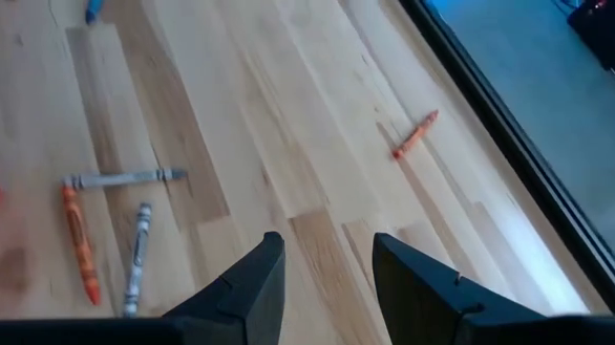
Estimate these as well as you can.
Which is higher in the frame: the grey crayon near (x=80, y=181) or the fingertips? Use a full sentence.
The grey crayon near (x=80, y=181) is higher in the frame.

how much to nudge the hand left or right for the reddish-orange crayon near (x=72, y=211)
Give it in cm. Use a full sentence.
Lining my fingers up with the reddish-orange crayon near (x=72, y=211) takes a sideways move of 18.1 cm left.

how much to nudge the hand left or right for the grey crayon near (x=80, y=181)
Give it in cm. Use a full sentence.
Lining my fingers up with the grey crayon near (x=80, y=181) takes a sideways move of 18.4 cm left.

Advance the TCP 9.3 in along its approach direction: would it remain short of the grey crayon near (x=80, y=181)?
No

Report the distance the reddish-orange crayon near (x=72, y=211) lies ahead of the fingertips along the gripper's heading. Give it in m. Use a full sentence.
For the fingertips to be even with the reddish-orange crayon near (x=72, y=211), the arm must advance 0.132 m.

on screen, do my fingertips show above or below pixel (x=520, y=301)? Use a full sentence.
In the picture, the fingertips are above pixel (x=520, y=301).

